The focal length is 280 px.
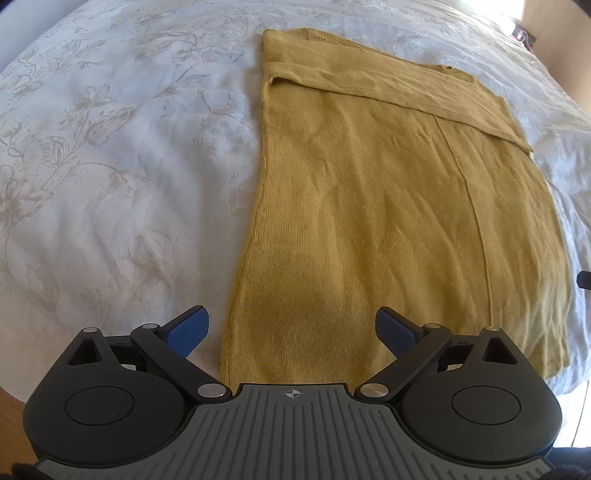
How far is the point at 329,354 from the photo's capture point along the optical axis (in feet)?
0.557

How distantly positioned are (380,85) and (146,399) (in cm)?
35.4

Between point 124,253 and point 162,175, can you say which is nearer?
point 124,253

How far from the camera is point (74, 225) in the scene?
0.542 feet

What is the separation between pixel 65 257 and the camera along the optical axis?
15.6 cm

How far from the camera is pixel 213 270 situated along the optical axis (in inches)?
7.02

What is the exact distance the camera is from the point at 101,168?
195 millimetres

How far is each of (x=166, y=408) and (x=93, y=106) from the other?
33.7 centimetres

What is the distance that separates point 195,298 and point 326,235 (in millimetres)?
99

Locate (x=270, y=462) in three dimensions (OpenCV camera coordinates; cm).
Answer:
(-0.4, 4.1, 3.9)

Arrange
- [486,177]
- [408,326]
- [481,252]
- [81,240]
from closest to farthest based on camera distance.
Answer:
[408,326]
[81,240]
[481,252]
[486,177]

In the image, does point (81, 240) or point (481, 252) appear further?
point (481, 252)

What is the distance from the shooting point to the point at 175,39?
292 millimetres

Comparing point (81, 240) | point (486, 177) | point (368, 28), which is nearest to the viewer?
point (81, 240)

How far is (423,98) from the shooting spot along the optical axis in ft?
0.929

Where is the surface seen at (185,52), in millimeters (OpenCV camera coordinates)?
(-142, -255, 277)

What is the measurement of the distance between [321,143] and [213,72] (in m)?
0.165

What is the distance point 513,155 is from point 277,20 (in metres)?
0.416

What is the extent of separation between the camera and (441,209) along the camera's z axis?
0.217 metres

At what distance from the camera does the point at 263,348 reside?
0.164 m

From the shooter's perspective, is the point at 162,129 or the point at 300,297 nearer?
the point at 300,297

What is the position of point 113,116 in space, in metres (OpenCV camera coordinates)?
(-0.191, -0.138, 0.224)

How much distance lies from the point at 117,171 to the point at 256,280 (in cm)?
15.8
